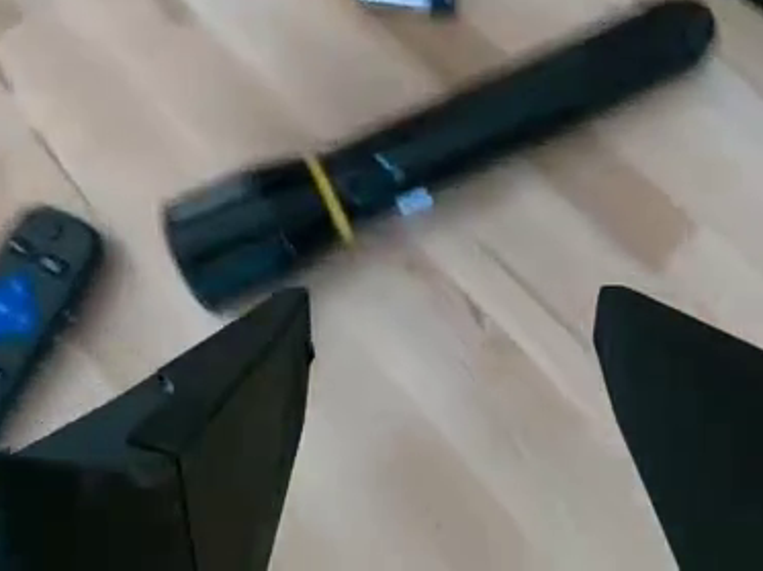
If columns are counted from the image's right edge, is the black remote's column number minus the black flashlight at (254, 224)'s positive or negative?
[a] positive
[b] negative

a

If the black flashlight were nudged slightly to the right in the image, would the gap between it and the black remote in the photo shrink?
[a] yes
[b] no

b

